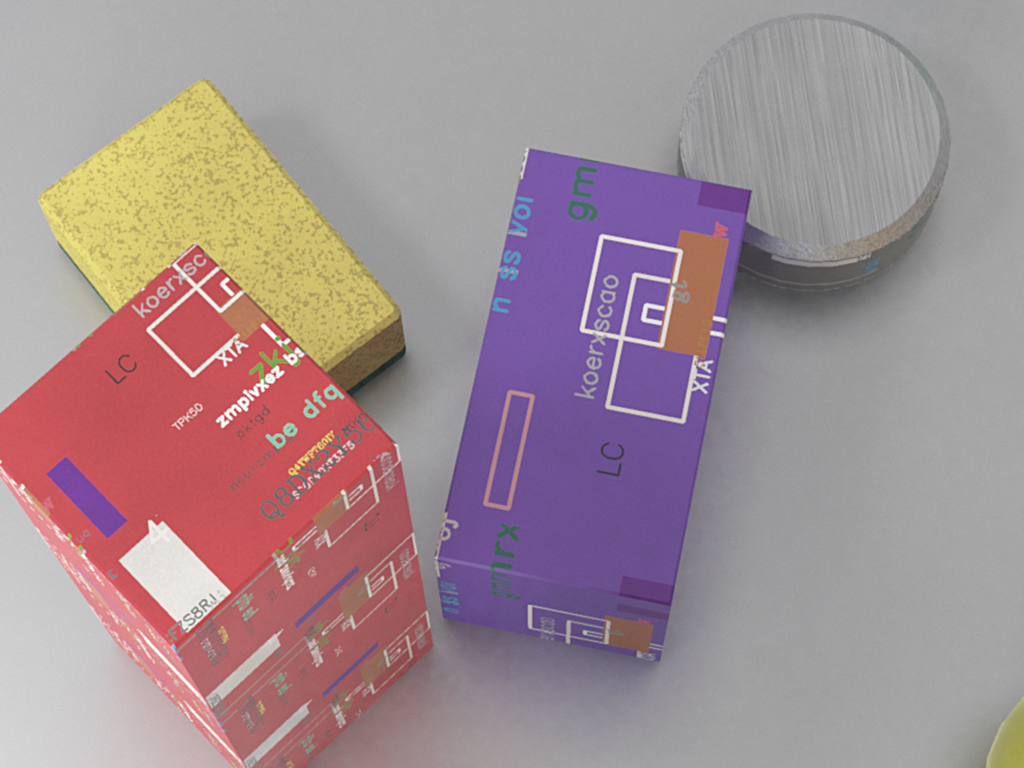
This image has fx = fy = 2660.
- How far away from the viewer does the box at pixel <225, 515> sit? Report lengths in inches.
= 24.0
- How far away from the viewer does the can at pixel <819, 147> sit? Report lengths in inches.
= 32.8
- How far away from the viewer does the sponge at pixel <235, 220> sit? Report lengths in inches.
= 32.4
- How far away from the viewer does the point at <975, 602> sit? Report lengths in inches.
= 32.4
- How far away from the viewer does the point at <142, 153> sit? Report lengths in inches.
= 32.7
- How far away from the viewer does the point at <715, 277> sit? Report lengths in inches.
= 30.6
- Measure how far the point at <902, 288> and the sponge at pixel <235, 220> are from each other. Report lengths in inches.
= 8.5
